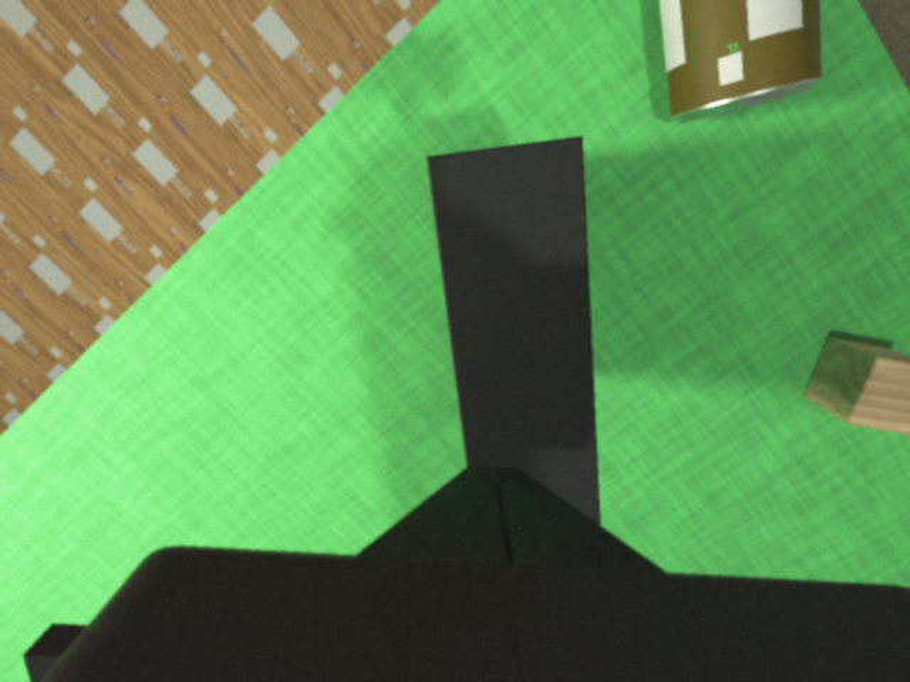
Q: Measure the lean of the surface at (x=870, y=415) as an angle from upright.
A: 90 degrees.
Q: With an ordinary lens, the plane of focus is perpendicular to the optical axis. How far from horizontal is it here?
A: 17 degrees.
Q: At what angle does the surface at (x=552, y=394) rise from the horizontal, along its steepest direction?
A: 0 degrees.
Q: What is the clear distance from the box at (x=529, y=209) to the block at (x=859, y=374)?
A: 20 centimeters.
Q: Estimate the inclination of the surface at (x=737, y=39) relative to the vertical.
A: 63 degrees.
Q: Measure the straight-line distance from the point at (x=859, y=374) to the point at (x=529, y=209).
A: 31 centimeters.
